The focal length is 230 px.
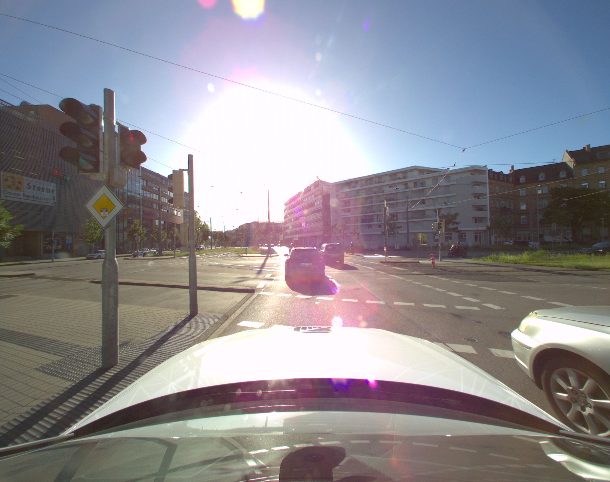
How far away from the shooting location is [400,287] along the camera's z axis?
797cm

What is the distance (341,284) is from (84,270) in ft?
69.6

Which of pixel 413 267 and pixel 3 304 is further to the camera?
pixel 413 267

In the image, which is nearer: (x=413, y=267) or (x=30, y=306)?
(x=30, y=306)

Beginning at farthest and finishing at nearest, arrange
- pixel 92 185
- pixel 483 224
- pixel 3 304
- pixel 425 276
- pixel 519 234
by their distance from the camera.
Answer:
1. pixel 519 234
2. pixel 483 224
3. pixel 92 185
4. pixel 425 276
5. pixel 3 304

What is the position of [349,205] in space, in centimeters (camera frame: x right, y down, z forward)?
(1272, -1060, 7240)

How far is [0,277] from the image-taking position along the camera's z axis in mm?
13889

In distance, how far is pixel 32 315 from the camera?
5.48 metres

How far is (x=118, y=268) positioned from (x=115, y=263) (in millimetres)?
7463

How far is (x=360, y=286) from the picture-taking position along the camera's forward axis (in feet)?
27.0

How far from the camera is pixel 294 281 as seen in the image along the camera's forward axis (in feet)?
32.0

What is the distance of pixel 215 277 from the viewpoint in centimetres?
1208

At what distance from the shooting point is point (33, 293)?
337 inches

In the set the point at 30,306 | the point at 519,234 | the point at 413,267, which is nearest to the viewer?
the point at 30,306

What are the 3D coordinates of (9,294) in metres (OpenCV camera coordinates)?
(-11.47, 2.05, 8.73)

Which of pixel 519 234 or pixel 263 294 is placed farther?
pixel 519 234

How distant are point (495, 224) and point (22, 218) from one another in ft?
240

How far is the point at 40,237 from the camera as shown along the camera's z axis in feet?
125

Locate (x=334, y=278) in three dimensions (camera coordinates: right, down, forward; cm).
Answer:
(111, 172, 1017)

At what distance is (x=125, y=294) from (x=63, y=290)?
364 cm

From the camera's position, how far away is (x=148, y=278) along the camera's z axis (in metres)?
12.6

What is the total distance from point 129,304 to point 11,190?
4916 cm

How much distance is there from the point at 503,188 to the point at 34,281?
79.6 m
